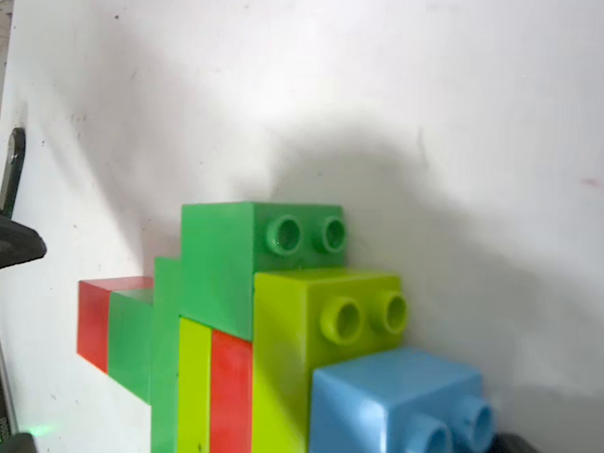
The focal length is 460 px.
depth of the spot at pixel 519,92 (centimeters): 9.4
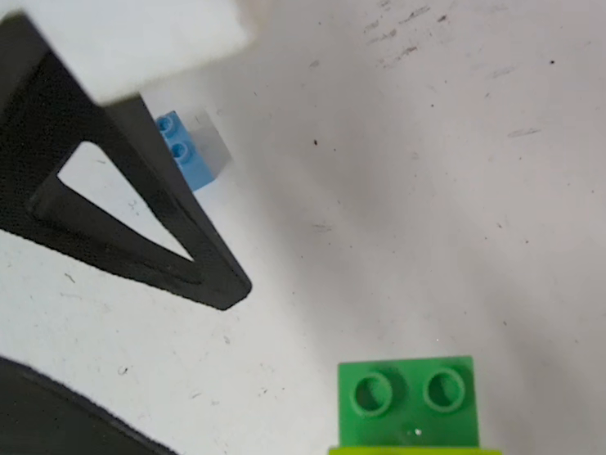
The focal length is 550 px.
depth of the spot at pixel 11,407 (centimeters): 10.9
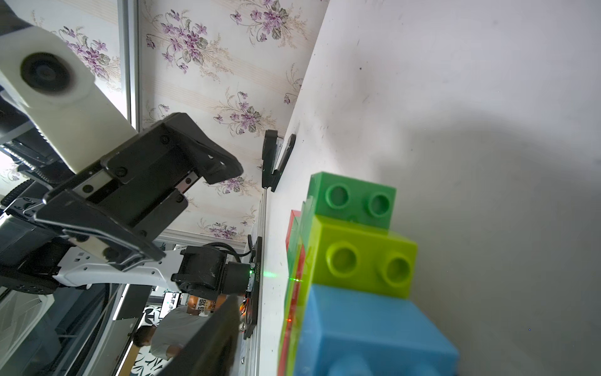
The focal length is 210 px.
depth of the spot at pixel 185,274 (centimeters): 38.8
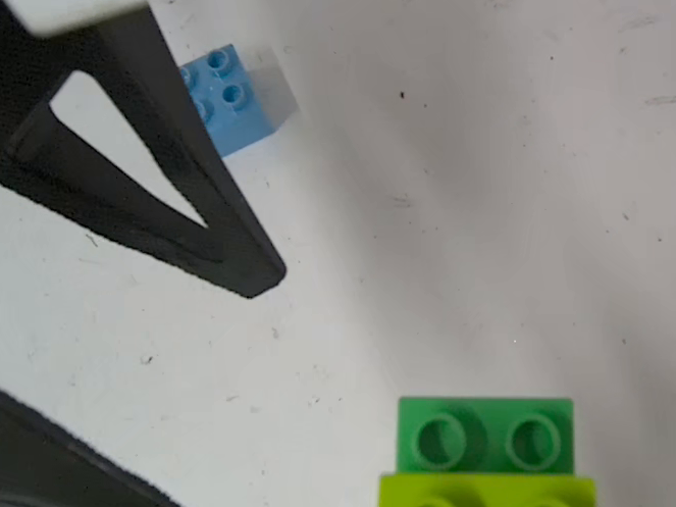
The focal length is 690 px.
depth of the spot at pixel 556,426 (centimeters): 8.9
